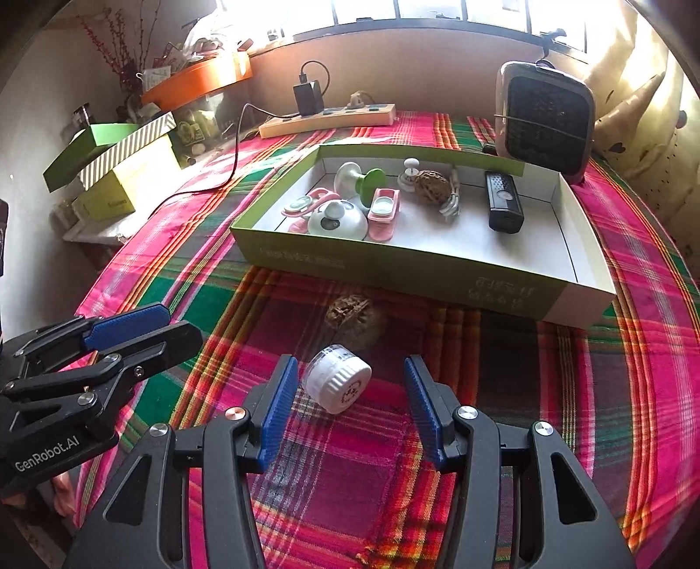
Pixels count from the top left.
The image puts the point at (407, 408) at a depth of 11.4 cm.
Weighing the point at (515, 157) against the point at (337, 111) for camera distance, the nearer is the point at (515, 157).
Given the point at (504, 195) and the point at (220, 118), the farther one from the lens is the point at (220, 118).
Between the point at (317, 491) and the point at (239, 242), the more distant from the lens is the point at (239, 242).
